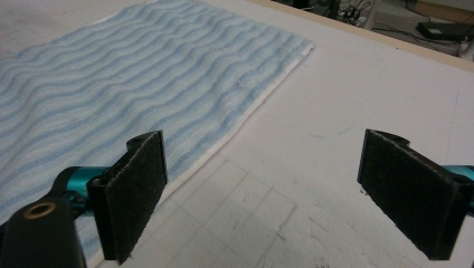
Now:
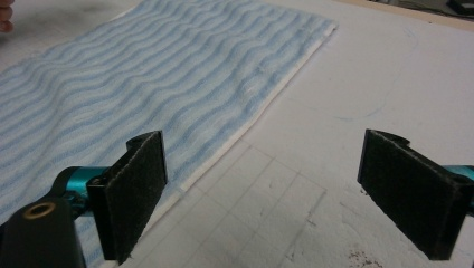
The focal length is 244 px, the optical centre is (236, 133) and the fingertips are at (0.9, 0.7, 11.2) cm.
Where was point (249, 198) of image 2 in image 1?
[223, 211]
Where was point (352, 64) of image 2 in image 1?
[327, 83]
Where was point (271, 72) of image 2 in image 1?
[250, 88]
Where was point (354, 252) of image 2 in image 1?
[320, 266]
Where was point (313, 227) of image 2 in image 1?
[283, 241]
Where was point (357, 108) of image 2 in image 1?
[329, 127]
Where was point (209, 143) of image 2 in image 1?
[186, 156]
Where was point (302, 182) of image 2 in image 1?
[274, 197]
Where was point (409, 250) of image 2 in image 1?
[370, 263]
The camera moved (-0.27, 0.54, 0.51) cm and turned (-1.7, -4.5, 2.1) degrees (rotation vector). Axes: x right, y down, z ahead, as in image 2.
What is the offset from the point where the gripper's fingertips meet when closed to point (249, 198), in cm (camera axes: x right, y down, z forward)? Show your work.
Match in image 1: (223, 211)
Lens distortion: small
With the camera's turn undone = (223, 211) rotated by (1.7, 4.5, -2.1) degrees = (245, 203)
Parallax in y = 203 - 198 = 5 px, too small to triangulate
Depth by eye ~ 15.1 cm
Right of the camera = (x - centre x) * depth / focal length = (249 - 236) * 15.1 / 244 = 0.8 cm
Down from the camera = (y - centre y) * depth / focal length = (198 - 133) * 15.1 / 244 = 4.0 cm
From the fingertips = (right, down, depth) - fingertips = (0.8, 4.0, 15.1) - (0.9, 0.7, 11.2) = (-0.1, 3.3, 3.9) cm
Would closing now pinch that exact spot? no
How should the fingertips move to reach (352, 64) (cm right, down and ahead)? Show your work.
Match in image 1: (327, 83)
Lens distortion: small
With the camera's turn undone = (327, 83) rotated by (1.7, 4.5, -2.1) degrees = (348, 70)
Parallax in y = 70 - 64 = 6 px, too small to triangulate
Depth by eye ~ 23.3 cm
Right of the camera ~ 11.2 cm
Down from the camera ~ -6.7 cm
From the fingertips = (right, down, depth) - fingertips = (11.2, -6.7, 23.3) - (0.9, 0.7, 11.2) = (10.3, -7.4, 12.1) cm
Would closing now pinch that exact spot? no
